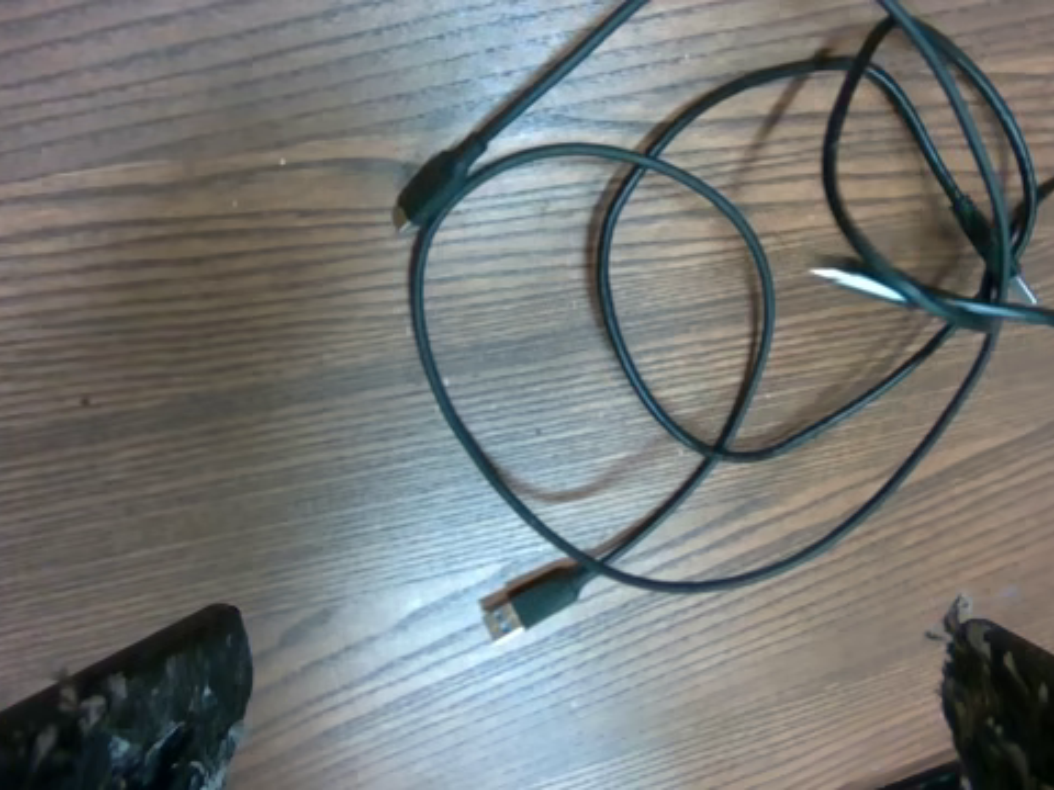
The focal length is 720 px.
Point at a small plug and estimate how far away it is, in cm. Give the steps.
Pixel: (539, 595)
Edge pixels: (486, 622), (585, 573)
Apparent size = sqrt((585 - 486)^2 + (622 - 573)^2) = 110 px
True size: about 4.5 cm
Depth = focal length * true size / apparent size = 720 * 4.5 / 110 = 29.5 cm
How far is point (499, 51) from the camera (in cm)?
22.5
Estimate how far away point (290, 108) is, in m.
0.215
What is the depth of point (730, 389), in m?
0.288
